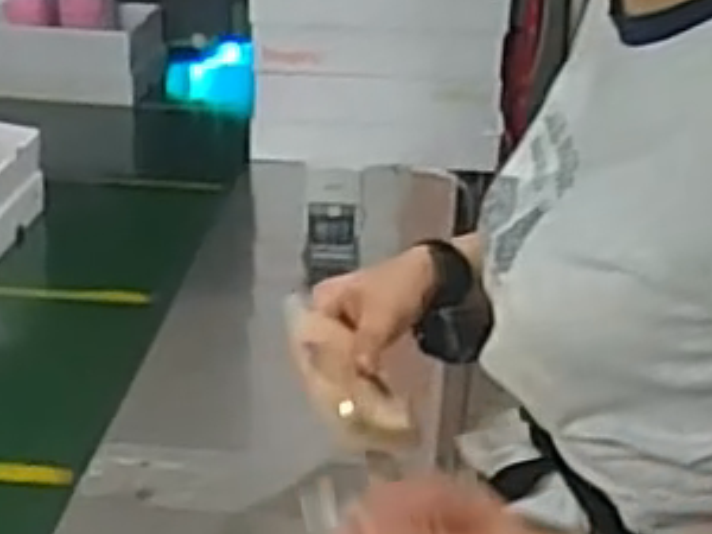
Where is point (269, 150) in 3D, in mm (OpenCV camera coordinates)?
(-109, -146, 1692)

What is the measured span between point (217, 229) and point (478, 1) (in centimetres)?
42.5

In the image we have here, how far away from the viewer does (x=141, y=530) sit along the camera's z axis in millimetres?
926

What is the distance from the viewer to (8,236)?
1.484 meters

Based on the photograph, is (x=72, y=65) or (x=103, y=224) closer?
(x=103, y=224)

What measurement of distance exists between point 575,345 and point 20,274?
0.888m

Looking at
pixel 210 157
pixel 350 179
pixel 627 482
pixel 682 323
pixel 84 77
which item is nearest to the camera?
pixel 682 323

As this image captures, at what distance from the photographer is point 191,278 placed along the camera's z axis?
172.1 cm

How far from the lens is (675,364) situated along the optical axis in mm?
786

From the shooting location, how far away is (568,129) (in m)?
0.900

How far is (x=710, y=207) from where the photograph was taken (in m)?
0.730

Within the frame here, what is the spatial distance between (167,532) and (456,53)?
2.870ft

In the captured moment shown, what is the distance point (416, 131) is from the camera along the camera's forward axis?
1683mm

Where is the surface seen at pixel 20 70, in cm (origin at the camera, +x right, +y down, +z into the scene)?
(-51.5, -30.3, 203.9)

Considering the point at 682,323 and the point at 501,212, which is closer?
the point at 682,323

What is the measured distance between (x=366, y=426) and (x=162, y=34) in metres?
1.409

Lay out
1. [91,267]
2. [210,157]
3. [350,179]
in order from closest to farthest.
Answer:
1. [350,179]
2. [91,267]
3. [210,157]

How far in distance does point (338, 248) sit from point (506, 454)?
0.499 metres

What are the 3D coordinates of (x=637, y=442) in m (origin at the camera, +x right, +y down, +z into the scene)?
(0.178, 0.111, 0.864)

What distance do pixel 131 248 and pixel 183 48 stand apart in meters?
0.548

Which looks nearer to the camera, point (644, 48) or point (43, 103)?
point (644, 48)

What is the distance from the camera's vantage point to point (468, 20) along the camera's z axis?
63.92 inches

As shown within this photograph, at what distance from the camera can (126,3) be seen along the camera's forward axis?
213.1 cm
